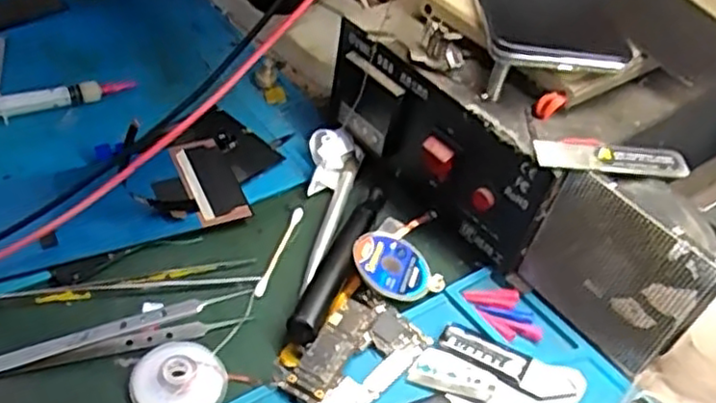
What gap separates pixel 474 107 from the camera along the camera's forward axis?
0.372 meters

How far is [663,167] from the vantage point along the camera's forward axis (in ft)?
1.147

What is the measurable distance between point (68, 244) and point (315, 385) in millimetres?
159

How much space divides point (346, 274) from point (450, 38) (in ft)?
0.442

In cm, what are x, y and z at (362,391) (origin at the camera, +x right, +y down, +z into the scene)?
(0.2, 9.1, 33.5)

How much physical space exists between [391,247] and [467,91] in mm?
93

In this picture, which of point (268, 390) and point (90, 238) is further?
point (90, 238)

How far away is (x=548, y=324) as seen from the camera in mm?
381

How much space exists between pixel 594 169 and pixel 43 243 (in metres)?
0.283

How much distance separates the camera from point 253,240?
15.82 inches

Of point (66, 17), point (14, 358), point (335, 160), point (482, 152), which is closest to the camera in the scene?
point (14, 358)

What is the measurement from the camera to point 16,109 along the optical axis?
1.458ft

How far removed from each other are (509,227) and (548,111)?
6.2cm

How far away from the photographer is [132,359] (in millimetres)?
337

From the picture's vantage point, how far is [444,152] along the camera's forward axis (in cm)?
39.6

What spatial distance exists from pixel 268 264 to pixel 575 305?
0.166 metres

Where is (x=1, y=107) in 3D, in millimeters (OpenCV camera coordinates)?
(-231, -61, 439)

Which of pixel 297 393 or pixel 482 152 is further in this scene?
pixel 482 152

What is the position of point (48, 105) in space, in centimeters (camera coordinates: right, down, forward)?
(-20.6, -6.4, 45.5)

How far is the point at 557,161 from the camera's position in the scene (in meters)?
0.345

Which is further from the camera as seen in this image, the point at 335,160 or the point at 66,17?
the point at 66,17

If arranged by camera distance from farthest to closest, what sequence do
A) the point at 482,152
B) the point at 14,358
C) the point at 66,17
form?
1. the point at 66,17
2. the point at 482,152
3. the point at 14,358

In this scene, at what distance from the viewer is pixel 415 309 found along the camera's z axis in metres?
0.378
